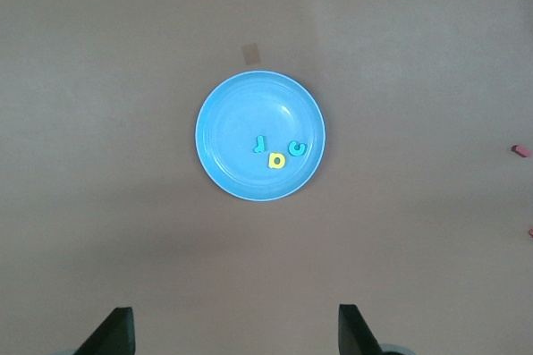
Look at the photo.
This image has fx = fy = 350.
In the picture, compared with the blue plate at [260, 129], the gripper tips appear lower.
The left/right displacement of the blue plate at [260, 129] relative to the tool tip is 1.0 centimetres right.
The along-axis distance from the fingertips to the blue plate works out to 39.1 centimetres.
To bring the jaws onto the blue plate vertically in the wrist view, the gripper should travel 11.2 centimetres up.
